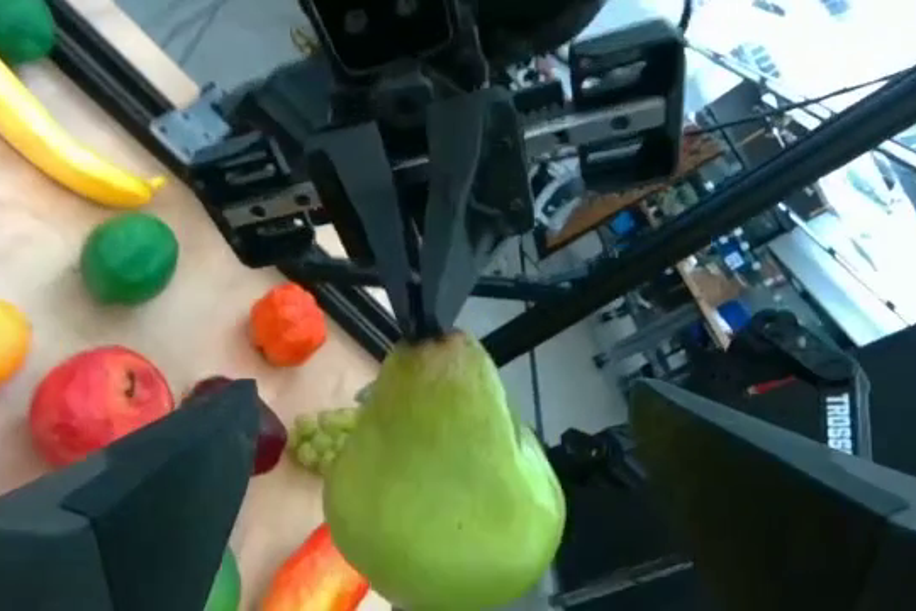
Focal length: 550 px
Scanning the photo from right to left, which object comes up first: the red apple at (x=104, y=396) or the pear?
the pear
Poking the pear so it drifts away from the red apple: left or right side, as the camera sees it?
left
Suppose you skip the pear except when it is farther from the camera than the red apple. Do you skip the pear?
yes
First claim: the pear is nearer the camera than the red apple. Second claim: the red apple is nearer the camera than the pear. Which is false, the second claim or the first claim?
the second claim
